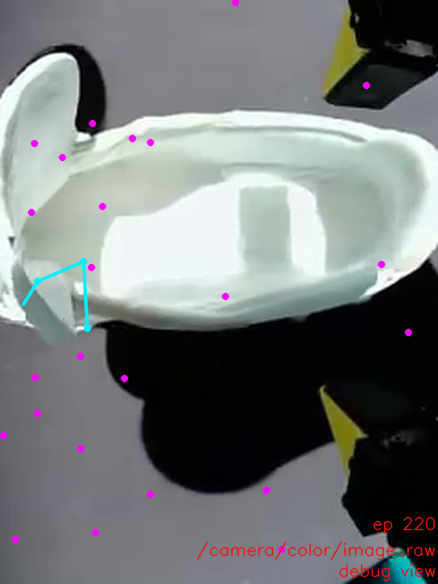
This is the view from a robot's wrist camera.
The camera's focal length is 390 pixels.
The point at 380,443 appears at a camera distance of 7.5 centimeters.
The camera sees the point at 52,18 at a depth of 23.2 centimeters.
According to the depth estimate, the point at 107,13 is 23.0 centimeters from the camera.
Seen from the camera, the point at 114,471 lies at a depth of 24.6 centimeters.
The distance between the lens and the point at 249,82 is 22.9 centimeters.
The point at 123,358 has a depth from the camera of 24.2 centimeters.
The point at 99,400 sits 24.4 centimeters from the camera.
